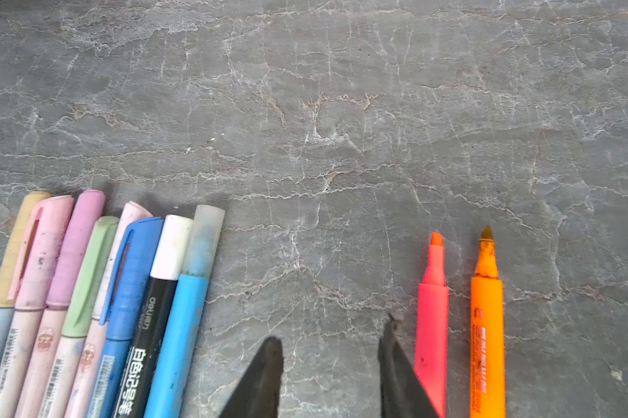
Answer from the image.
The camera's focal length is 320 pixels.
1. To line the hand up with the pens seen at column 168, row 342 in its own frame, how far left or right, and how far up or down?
7.9 centimeters left and 5.2 centimeters down.
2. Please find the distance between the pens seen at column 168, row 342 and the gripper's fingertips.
10.5 centimeters.
